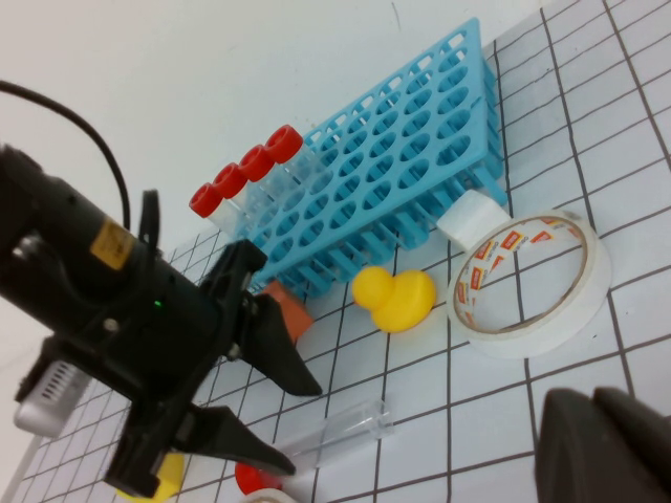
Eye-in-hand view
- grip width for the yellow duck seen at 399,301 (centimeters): 3.6
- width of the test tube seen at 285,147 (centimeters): 2.5
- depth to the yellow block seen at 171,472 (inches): 18.7
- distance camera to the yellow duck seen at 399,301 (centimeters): 40.6
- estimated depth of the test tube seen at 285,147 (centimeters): 51.7
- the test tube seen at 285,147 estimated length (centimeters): 4.8
